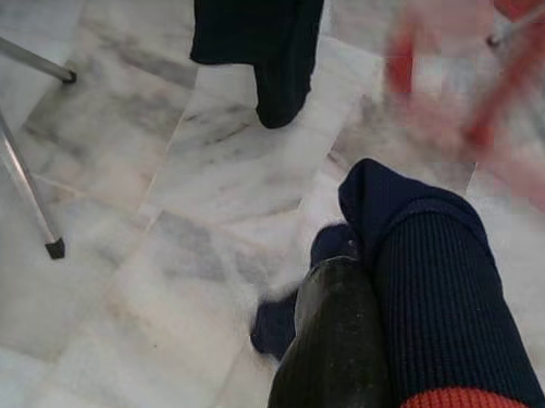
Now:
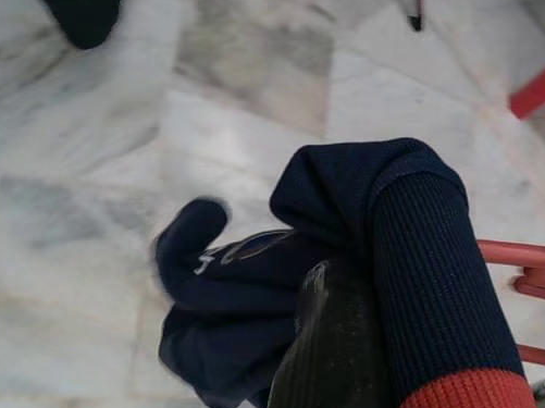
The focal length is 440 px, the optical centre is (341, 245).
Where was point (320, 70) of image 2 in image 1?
[457, 184]
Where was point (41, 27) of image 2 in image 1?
[234, 104]
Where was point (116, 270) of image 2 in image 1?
[226, 315]
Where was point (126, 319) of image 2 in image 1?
[220, 364]
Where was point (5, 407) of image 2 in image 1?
out of view
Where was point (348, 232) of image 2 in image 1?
on the gripper
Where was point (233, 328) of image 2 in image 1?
moved
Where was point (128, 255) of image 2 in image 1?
[241, 304]
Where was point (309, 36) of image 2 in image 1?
[453, 153]
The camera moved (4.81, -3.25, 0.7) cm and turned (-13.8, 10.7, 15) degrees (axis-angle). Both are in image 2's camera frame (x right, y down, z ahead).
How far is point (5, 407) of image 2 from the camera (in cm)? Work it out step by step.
Same point in image 1: out of view, so can't triangulate
Depth by eye ≈ 64.7 cm
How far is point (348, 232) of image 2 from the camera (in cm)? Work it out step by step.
Same point in image 1: it moves with the camera, so can't triangulate
Depth by eye ≈ 8.7 cm
